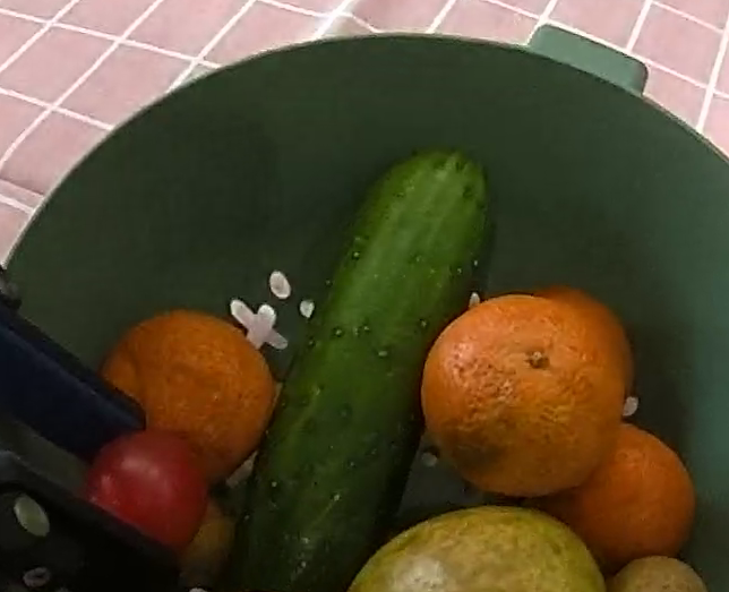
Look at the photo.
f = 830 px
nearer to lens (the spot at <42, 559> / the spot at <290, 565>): The spot at <42, 559>
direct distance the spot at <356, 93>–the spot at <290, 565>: 0.122 meters
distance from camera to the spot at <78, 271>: 0.195 meters
